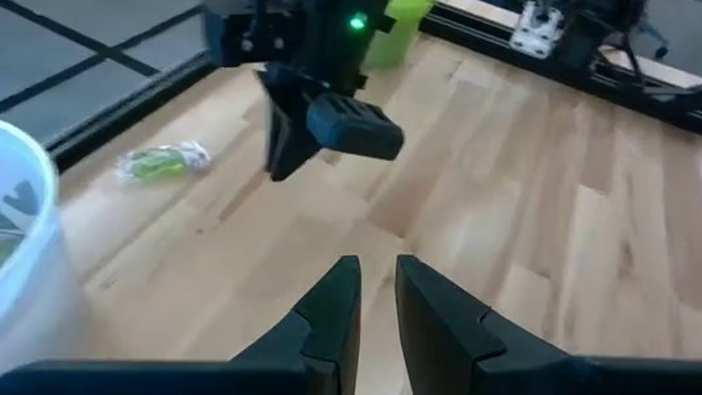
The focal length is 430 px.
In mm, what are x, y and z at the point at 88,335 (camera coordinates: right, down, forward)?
(-168, 88, 266)

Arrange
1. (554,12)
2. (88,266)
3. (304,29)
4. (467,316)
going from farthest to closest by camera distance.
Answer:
(554,12) > (88,266) > (304,29) > (467,316)

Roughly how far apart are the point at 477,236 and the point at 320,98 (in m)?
0.20

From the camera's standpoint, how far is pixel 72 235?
312mm

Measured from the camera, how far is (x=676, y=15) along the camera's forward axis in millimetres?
3434

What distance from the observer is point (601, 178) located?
46.0 centimetres

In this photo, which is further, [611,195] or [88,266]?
[611,195]

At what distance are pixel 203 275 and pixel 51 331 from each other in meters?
0.10

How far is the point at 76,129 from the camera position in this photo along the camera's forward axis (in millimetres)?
369

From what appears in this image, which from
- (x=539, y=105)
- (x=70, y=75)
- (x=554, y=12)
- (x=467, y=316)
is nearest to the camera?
(x=467, y=316)

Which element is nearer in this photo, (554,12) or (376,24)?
(376,24)

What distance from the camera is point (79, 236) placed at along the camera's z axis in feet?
1.02

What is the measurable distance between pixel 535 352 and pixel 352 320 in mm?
29

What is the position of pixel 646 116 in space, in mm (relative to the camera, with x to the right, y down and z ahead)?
(389, -107, 565)

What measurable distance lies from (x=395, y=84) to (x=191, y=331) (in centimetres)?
36.6

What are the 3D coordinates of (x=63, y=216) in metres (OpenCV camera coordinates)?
(-0.221, 0.015, 0.322)

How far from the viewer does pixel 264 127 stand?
16.93 inches

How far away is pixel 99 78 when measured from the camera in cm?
181.6

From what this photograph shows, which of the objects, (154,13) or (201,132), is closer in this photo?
(201,132)

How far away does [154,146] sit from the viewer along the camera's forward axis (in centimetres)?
38.7

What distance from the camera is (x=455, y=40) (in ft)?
2.04

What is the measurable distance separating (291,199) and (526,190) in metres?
0.23

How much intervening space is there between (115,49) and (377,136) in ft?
7.13
